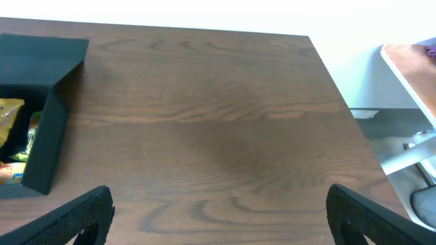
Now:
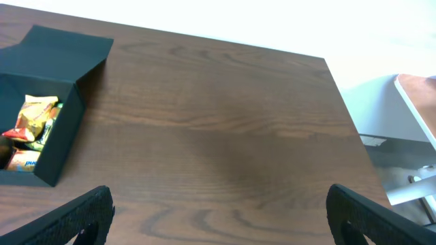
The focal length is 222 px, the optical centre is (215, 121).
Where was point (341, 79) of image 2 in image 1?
[328, 55]
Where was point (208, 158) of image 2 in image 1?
[200, 149]
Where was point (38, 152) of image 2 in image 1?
[24, 163]
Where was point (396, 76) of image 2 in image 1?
[381, 46]
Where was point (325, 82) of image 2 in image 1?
[311, 59]
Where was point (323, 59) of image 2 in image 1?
[307, 37]
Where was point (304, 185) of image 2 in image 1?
[299, 165]
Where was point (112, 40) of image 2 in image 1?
[87, 41]
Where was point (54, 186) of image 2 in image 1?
[47, 194]
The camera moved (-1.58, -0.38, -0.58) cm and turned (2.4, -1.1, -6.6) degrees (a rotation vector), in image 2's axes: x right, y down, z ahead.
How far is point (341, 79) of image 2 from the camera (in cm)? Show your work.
Same point in image 1: (328, 55)
Lens distortion: small
Corrected for the turn = (328, 55) rotated by (-2.4, 1.1, 6.6) degrees = (339, 78)
Shift in x = 339 - 341 = -2 px, too small to triangulate
Depth by eye ~ 90.3 cm
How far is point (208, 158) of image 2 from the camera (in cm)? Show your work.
Same point in image 1: (200, 149)
Lens distortion: small
Corrected for the turn = (200, 149) rotated by (-2.4, 1.1, 6.6) degrees = (201, 157)
Shift in x = 201 - 208 = -7 px, too small to triangulate
Depth by eye ~ 49.1 cm
